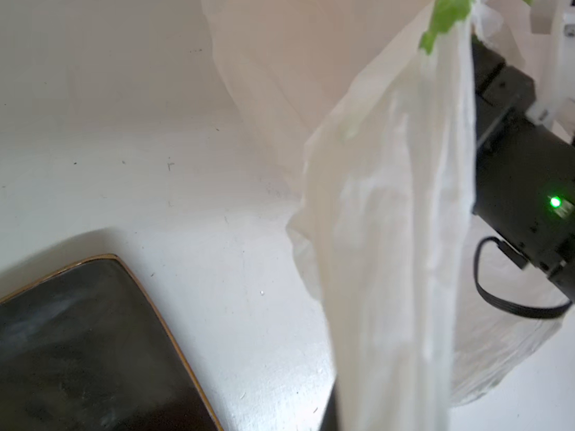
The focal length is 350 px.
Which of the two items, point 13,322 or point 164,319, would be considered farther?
point 164,319

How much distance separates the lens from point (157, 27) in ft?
0.914

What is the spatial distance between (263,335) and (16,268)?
15.9cm

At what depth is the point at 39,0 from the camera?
0.879 feet

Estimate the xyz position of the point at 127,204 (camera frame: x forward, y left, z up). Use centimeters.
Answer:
(27.3, 10.6, 0.9)

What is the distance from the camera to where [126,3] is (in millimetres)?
276

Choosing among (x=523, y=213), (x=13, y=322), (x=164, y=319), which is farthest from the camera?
(x=164, y=319)

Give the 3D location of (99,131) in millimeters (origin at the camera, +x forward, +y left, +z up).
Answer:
(271, 125, 56)

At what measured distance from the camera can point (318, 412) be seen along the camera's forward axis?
294 millimetres

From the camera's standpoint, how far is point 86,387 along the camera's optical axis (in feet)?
0.846

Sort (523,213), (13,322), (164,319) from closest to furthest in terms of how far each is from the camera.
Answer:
(523,213)
(13,322)
(164,319)

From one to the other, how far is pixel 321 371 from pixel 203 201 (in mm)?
156

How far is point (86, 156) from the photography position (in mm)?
270

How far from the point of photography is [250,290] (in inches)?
11.25

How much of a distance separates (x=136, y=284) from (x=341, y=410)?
0.673ft

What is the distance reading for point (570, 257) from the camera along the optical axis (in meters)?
0.135

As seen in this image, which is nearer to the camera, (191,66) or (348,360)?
(348,360)

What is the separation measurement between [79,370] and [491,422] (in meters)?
0.339

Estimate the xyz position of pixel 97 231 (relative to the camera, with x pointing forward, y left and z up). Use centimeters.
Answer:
(27.0, 12.2, -0.8)

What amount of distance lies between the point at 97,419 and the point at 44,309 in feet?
0.234

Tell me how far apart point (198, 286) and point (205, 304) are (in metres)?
0.013

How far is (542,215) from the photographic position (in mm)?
139

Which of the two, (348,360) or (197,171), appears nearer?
(348,360)
